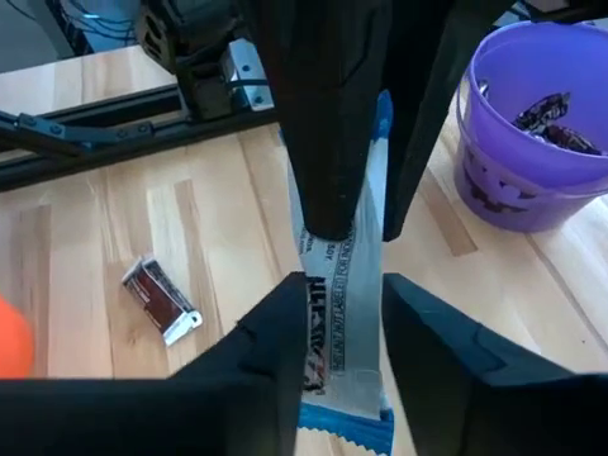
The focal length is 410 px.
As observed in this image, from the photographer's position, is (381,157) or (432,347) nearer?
(432,347)

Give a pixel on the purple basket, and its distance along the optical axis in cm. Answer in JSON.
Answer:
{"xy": [571, 120], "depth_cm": 35.4}

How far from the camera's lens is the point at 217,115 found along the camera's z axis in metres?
0.412

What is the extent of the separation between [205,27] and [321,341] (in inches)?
11.89

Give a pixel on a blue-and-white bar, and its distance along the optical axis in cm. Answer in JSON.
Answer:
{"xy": [337, 316], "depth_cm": 9.8}

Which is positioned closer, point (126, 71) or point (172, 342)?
point (172, 342)

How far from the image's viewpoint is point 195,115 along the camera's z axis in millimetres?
413

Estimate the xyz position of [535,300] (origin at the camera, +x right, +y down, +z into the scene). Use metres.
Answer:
(0.182, 0.057, 0.319)

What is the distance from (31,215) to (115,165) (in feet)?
0.289

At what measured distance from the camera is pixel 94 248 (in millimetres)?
365

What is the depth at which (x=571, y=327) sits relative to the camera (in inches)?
12.06

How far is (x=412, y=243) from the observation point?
352 mm

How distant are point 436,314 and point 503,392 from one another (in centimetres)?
2.7

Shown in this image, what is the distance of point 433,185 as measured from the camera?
1.255ft

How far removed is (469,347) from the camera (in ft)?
0.218

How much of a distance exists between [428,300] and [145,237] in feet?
1.074

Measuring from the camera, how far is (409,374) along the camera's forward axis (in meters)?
0.084

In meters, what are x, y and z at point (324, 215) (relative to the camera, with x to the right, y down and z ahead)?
(0.005, -0.003, 0.098)

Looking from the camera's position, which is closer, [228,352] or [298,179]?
[228,352]
